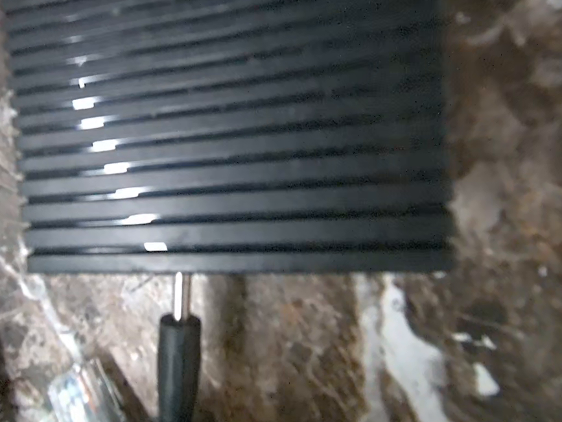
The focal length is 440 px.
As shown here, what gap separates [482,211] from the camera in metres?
0.088

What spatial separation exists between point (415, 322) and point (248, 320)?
3.2 cm

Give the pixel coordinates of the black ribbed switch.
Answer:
(226, 86)

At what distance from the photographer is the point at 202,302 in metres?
0.095

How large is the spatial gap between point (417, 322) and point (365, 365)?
13 mm

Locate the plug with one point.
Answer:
(177, 343)

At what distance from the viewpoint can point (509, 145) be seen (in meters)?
0.086

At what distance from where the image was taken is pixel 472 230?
0.089 m

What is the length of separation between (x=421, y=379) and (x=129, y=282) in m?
0.062

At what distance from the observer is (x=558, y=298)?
9.0 cm

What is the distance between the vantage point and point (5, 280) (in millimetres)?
99

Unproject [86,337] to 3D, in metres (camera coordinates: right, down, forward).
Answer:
(-0.047, 0.029, 0.099)

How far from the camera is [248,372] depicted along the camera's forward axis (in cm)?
9.7

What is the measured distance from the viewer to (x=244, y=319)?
95mm

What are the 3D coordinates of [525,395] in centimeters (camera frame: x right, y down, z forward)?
(4.2, 3.1, 9.3)

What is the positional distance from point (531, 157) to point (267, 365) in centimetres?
6.1
